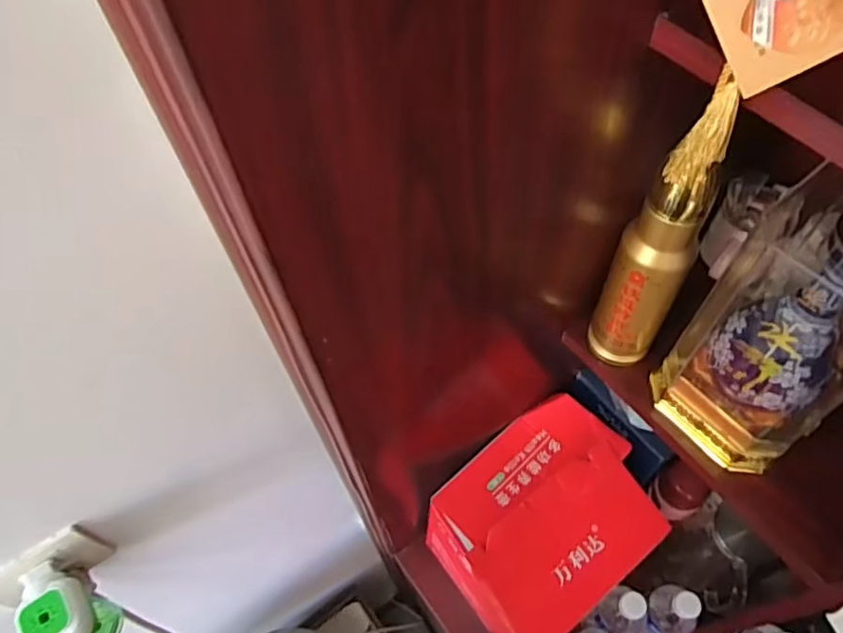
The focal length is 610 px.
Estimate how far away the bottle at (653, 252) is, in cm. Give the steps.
Edge pixels: (708, 170), (634, 364)
Actual size ≈ 21.0 cm
Apparent size = √((708 − 634)² + (364 − 170)²) = 208 px
Distance from the camera = focal length × actual size / apparent size = 610 × 21.0 / 208 = 61.6 cm
